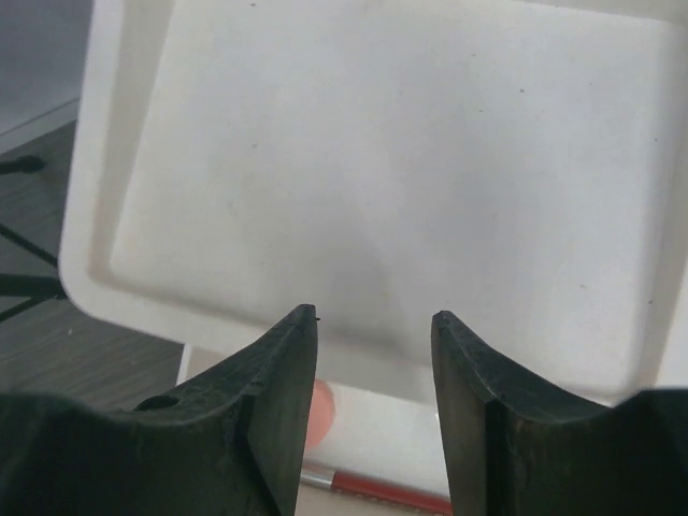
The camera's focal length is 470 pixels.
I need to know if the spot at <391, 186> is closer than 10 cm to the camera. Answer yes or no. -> No
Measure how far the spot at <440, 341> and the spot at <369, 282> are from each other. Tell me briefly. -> The spot at <440, 341> and the spot at <369, 282> sit about 8.6 cm from each other.
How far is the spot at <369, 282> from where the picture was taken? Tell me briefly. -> The spot at <369, 282> lies at roughly 20.3 cm from the camera.
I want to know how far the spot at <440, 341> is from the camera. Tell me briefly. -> From the lens, the spot at <440, 341> is about 11.9 cm away.
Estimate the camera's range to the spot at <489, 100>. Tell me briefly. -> Along the camera's viewing axis, the spot at <489, 100> is 19.9 cm out.
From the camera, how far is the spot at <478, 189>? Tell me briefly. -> In this image, the depth of the spot at <478, 189> is roughly 19.8 cm.
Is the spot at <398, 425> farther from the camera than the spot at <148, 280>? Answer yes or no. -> Yes
